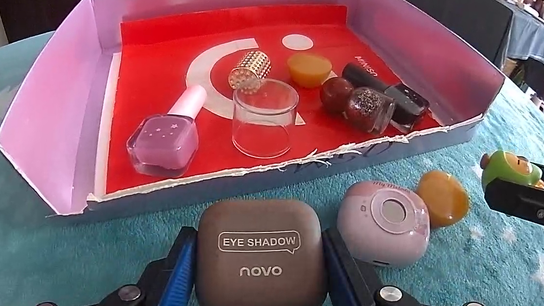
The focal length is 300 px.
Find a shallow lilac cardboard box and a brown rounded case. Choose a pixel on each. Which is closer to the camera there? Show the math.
Shallow lilac cardboard box: pixel (48, 135), depth ≈ 13.9 cm
Brown rounded case: pixel (261, 268), depth ≈ 9.9 cm
Depths: 9.9 < 13.9
Closer to the camera: brown rounded case
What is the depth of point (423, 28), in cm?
23.6
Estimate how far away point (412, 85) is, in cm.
25.6
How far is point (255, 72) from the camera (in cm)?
21.3
